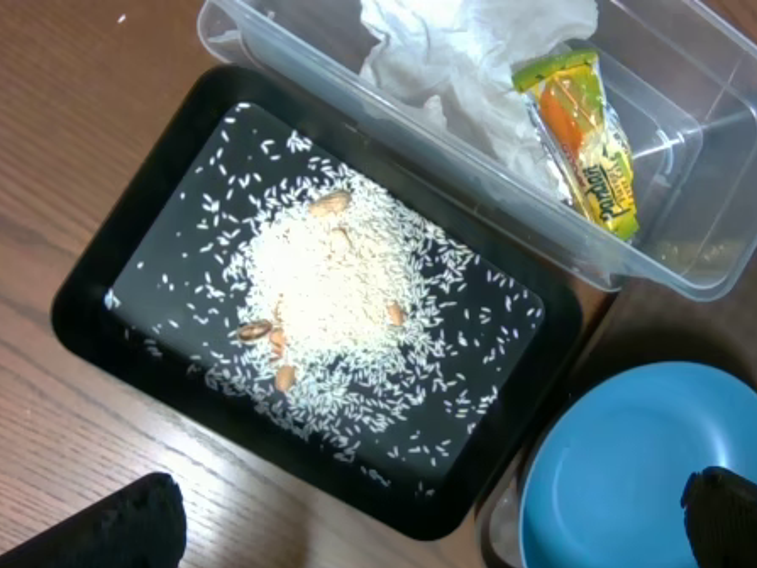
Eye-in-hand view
Query: What distance is the white napkin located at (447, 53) from the robot's fingertips, in m? A rough figure will do. Reply in plain English.
Result: Around 0.30 m to the white napkin.
Query: What distance is the black tray located at (112, 341) from the robot's fingertips, in m? A rough figure will do. Reply in plain English.
Result: Around 0.31 m to the black tray located at (112, 341).
